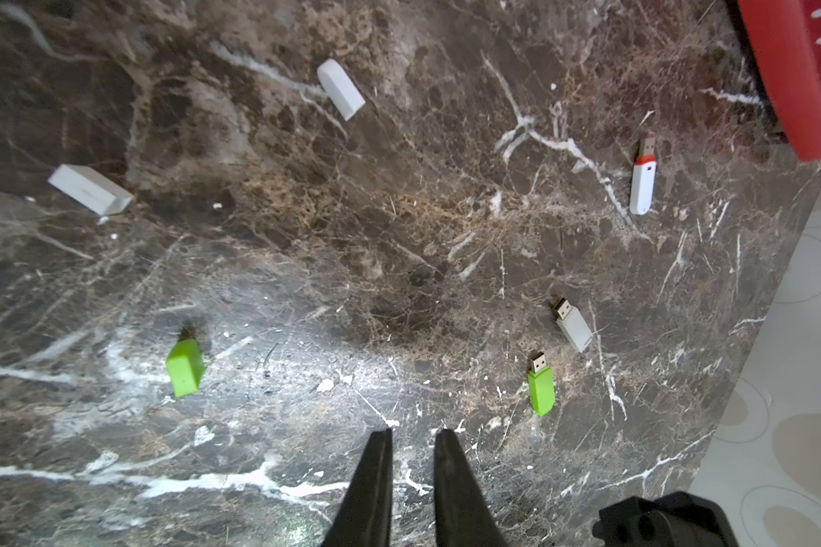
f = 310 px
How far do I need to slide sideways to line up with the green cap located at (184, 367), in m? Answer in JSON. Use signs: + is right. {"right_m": -0.10}
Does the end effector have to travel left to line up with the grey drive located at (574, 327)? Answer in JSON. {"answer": false}
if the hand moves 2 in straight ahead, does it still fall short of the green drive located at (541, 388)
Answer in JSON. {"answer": true}
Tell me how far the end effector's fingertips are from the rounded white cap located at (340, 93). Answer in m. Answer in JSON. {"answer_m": 0.13}
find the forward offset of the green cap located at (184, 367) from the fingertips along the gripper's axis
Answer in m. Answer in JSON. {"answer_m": 0.04}
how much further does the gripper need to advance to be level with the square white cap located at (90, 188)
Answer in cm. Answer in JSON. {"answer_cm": 4}
